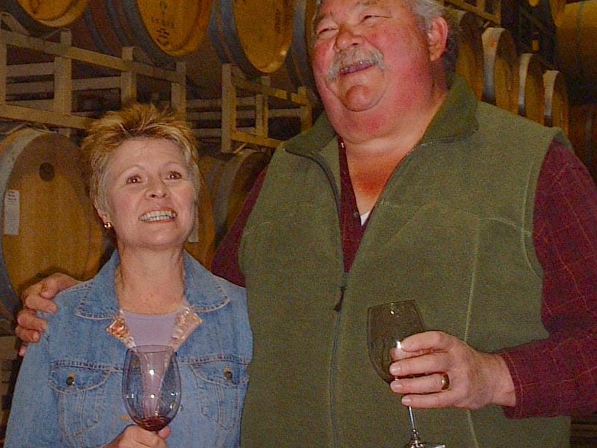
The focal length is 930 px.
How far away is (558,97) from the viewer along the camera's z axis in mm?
7652

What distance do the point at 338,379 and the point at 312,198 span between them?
0.44 meters

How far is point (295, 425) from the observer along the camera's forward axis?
2.06m

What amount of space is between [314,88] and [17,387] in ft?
10.9

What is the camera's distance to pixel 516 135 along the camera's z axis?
202 centimetres

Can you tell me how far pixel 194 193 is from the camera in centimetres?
217

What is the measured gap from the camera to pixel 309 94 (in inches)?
203

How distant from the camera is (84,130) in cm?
399

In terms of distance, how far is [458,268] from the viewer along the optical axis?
1940 millimetres

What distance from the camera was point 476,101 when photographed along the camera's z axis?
2.15 m

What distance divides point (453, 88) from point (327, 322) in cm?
63

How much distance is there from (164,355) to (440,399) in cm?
55

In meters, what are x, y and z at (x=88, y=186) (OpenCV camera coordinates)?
(-0.51, -0.09, 2.27)

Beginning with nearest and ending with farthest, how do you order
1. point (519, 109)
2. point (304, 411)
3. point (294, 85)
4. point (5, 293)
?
point (304, 411), point (5, 293), point (294, 85), point (519, 109)

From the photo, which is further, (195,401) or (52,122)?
(52,122)

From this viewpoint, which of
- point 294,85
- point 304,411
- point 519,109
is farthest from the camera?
point 519,109

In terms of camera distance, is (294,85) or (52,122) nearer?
(52,122)

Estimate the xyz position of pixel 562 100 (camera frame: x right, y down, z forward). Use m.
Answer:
(2.23, -1.04, 7.82)

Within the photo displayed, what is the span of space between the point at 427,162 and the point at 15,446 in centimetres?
109

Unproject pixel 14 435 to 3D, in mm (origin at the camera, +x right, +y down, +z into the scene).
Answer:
(-614, 457, 2016)

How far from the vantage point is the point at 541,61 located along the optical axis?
25.2 ft

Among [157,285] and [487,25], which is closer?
[157,285]
